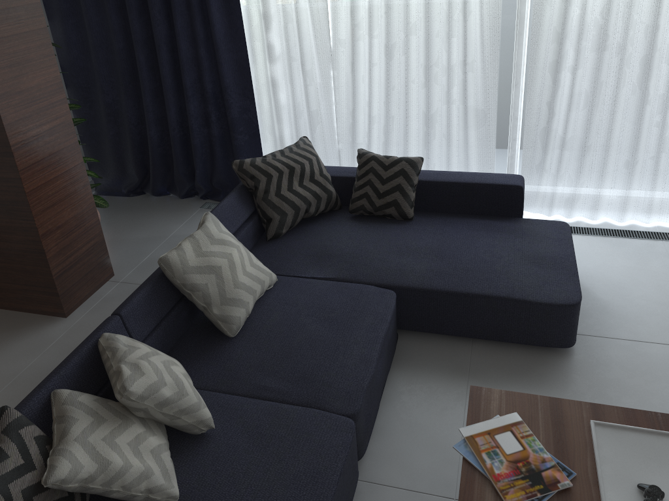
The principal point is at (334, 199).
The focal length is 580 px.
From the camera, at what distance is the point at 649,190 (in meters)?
3.70

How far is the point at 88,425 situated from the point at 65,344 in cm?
148

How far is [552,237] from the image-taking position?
313 centimetres

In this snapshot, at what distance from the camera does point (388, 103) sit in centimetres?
396

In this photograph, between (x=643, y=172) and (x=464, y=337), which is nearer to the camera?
(x=464, y=337)

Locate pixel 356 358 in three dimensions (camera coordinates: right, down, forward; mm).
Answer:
(90, 654, 2365)

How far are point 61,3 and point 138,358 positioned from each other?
10.9ft

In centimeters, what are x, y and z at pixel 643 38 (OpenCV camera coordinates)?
(180, -94, 335)

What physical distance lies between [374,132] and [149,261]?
1.78 meters

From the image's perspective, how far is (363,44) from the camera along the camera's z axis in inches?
154

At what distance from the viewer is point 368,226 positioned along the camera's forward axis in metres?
3.34

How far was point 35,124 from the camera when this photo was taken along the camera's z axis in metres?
2.99

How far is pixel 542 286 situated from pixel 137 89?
3.30 meters

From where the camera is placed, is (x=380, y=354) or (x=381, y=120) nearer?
(x=380, y=354)

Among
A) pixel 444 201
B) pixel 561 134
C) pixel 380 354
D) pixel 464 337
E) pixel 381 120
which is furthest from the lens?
pixel 381 120

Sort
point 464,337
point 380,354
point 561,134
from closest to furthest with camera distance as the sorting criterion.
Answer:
1. point 380,354
2. point 464,337
3. point 561,134

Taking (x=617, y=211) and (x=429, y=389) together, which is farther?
(x=617, y=211)

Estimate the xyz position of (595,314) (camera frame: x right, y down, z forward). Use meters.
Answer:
(1.35, 0.60, 3.00)

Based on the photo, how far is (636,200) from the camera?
3.78m

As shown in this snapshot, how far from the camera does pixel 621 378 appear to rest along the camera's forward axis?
8.44ft

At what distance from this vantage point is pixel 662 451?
181 cm

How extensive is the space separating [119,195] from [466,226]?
9.87 ft

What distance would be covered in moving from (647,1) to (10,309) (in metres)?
4.09
